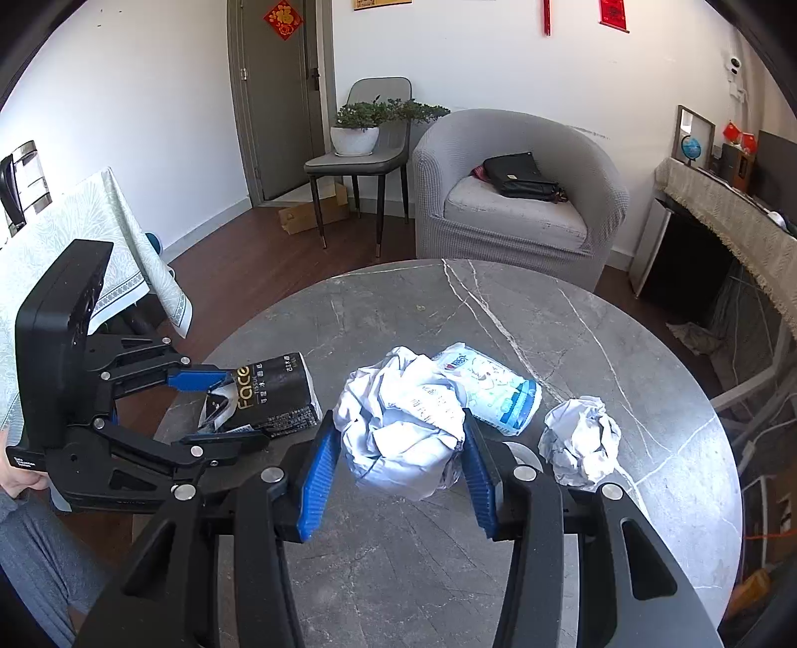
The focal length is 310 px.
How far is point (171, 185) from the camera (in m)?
1.361
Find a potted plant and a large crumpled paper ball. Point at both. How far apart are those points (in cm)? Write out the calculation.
Potted plant: at (356, 127), depth ~ 103.4 cm
Large crumpled paper ball: at (404, 424), depth ~ 9.7 cm
Difference in the image plane ~ 89.6 cm
Depth difference = 103.4 - 9.7 = 93.7 cm
Straight-line distance = sqrt(difference in the image plane**2 + depth difference**2) = sqrt(89.6**2 + 93.7**2) = 129.6 cm
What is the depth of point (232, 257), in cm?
145.3
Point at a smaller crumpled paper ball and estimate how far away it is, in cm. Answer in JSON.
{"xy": [581, 441], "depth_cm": 13.6}
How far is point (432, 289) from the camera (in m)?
0.290
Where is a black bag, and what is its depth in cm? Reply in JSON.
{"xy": [521, 176], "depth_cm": 97.5}
